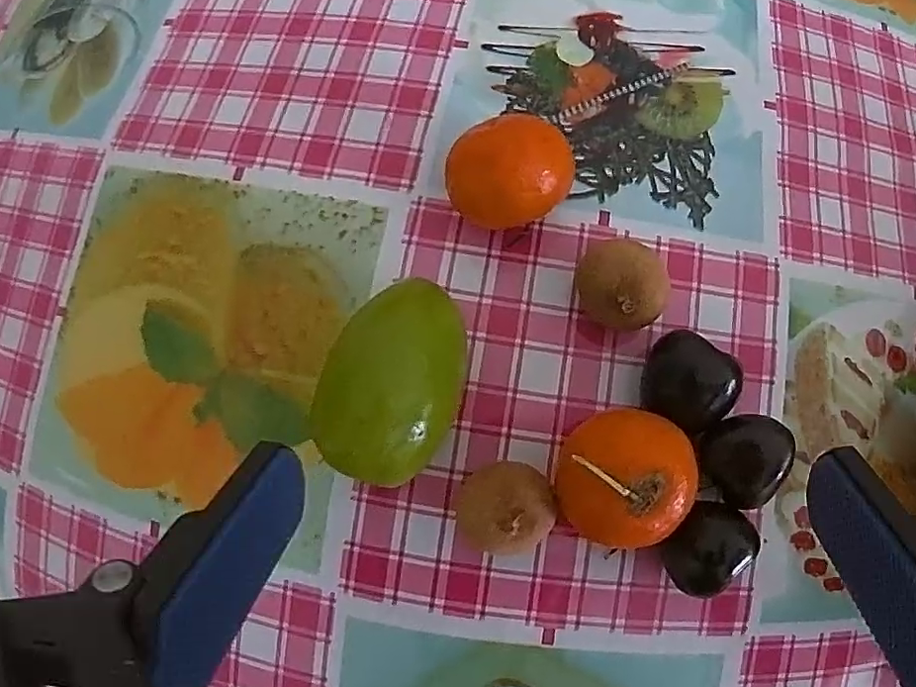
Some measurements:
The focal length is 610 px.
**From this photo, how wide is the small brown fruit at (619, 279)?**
26 millimetres.

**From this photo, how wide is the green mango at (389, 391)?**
35 millimetres.

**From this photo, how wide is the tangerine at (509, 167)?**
37 millimetres.

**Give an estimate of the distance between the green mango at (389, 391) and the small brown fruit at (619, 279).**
68 millimetres.

